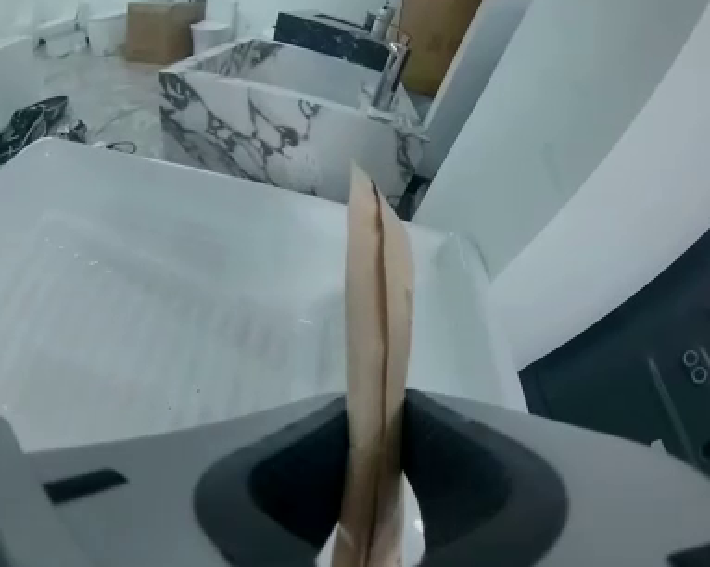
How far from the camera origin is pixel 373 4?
2.110 metres

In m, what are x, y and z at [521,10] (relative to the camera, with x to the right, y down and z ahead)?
(0.542, -0.914, 0.582)

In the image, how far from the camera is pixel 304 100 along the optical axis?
0.370 m

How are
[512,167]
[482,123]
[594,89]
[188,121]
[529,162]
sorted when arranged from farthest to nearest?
1. [188,121]
2. [482,123]
3. [512,167]
4. [529,162]
5. [594,89]

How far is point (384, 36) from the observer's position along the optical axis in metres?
1.136

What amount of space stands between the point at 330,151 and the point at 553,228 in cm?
37.0

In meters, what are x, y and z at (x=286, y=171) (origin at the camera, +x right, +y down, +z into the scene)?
(-0.125, -0.197, 0.470)

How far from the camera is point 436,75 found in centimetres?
95.9

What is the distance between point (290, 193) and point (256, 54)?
0.671 meters

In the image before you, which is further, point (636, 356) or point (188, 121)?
point (188, 121)

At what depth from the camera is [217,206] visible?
8.54 inches

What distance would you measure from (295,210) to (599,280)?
12.55 inches

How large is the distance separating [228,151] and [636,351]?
707 mm

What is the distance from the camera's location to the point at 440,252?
25.8 centimetres

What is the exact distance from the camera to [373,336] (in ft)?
0.332

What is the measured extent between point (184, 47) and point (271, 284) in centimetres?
358.1

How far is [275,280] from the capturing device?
7.74 inches

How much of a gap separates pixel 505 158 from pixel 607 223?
110 millimetres

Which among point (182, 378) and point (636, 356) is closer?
point (182, 378)

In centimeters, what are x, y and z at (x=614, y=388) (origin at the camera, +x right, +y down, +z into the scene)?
(37.1, 16.4, 30.1)

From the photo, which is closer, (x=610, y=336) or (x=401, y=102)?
(x=610, y=336)

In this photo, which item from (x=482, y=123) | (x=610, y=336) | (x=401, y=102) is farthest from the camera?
(x=401, y=102)

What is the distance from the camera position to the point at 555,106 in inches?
6.47
